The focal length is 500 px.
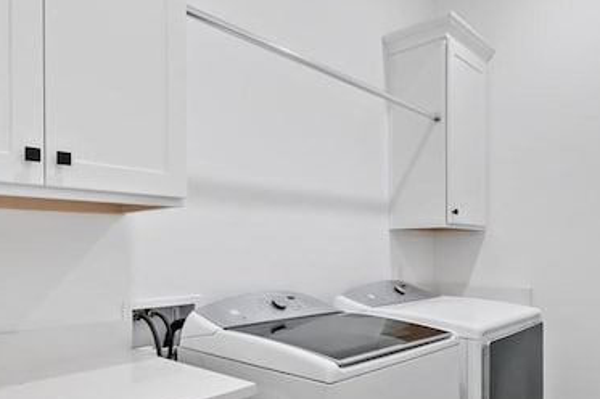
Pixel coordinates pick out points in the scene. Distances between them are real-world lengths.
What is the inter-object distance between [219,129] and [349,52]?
1.03 m

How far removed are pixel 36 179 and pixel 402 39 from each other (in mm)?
2207

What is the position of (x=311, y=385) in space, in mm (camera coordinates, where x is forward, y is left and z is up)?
(1249, -30, -486)

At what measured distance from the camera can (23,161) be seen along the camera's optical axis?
3.57 ft

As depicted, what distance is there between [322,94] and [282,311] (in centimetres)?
108

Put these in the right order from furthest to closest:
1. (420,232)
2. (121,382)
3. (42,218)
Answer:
(420,232), (42,218), (121,382)

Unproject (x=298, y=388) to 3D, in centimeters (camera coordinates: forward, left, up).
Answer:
(127, 0, -50)

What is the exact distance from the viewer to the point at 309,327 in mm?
1680

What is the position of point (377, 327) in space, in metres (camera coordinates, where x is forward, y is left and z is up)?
(1.71, -0.27, -0.45)

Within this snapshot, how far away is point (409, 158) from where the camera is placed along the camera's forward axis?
275cm

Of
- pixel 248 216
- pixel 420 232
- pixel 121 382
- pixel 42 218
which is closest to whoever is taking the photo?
pixel 121 382

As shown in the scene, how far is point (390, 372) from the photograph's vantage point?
1.38 metres

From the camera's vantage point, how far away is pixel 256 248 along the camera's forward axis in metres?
2.01

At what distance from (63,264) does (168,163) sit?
448mm

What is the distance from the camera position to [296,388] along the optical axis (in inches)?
50.4

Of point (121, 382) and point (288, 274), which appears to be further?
point (288, 274)

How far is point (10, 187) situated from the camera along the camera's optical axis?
1.07 m

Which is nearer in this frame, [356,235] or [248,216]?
[248,216]

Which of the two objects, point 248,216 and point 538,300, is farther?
point 538,300

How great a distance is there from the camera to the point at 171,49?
4.52 ft

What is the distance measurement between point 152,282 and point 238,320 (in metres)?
0.32

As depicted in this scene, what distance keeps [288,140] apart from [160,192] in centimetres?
97

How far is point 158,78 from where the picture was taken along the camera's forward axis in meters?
1.34
